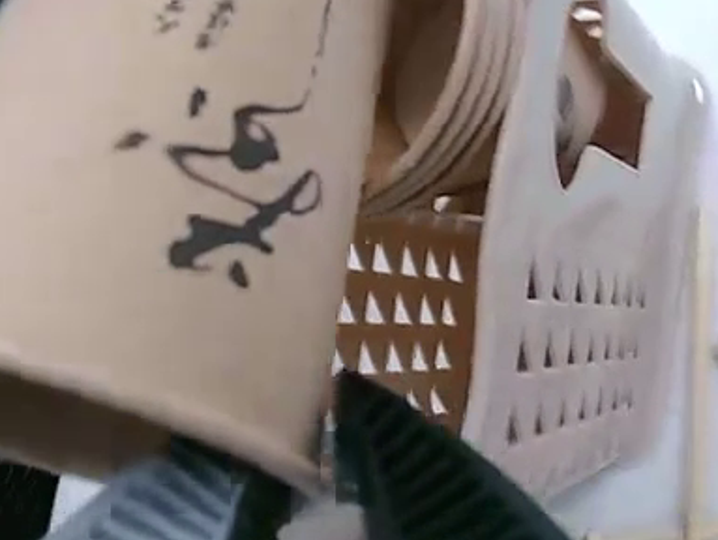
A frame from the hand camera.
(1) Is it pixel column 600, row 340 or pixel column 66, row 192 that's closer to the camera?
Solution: The closer one is pixel column 66, row 192.
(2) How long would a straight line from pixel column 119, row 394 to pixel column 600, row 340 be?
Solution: Just about 16.4 centimeters.
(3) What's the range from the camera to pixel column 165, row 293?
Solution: It's roughly 10.0 centimeters from the lens.
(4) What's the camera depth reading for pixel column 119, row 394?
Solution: The camera is 9.4 centimeters from pixel column 119, row 394.
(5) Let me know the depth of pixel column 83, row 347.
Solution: Around 9.3 centimeters.
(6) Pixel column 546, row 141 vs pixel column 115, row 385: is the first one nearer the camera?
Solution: No.
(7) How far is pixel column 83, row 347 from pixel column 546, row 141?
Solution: roughly 11.2 centimeters
